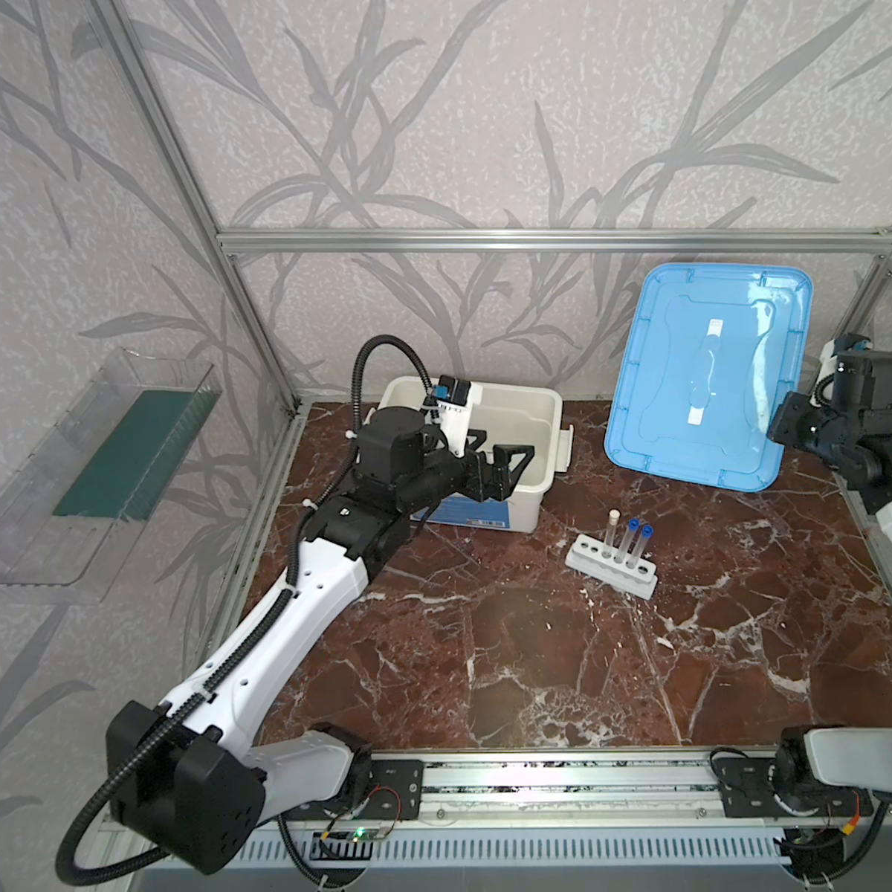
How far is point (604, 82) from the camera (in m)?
0.805
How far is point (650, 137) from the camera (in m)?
0.867
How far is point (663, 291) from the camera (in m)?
0.881
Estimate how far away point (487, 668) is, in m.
0.871
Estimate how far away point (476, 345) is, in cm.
118.9
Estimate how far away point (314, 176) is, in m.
0.901
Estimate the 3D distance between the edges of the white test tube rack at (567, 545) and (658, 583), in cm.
16.5
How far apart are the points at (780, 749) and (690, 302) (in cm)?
63.0
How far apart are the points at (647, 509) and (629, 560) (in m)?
0.165
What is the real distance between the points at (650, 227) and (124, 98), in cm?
82.6
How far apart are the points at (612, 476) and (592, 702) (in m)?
0.439
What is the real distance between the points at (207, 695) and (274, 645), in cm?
5.5
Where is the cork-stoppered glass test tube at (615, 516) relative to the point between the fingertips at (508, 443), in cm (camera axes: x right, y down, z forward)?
16.6, 11.4, 12.0
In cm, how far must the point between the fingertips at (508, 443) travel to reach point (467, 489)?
10.5
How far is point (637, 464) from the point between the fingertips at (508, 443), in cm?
21.0
